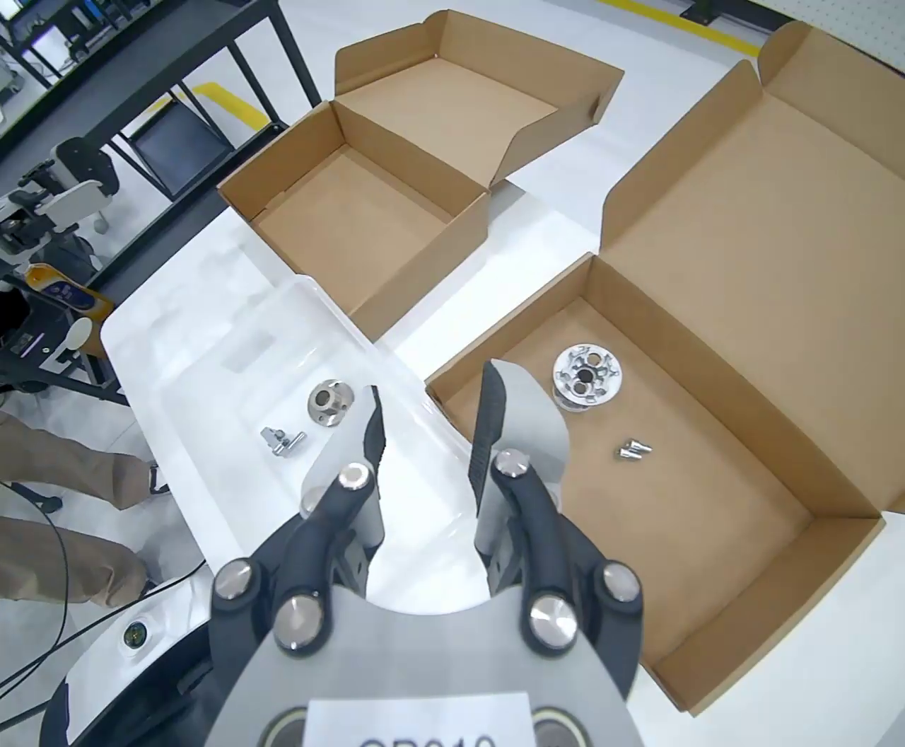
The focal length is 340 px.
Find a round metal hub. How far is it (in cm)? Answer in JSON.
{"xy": [326, 402], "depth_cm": 40.2}
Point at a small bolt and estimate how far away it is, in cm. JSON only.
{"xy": [635, 447], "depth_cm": 31.9}
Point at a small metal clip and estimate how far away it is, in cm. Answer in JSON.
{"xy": [281, 441], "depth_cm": 38.1}
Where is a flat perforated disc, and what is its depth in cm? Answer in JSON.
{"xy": [587, 373], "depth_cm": 30.2}
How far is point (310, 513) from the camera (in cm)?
7.9
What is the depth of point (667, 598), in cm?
28.3
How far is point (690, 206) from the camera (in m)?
0.29
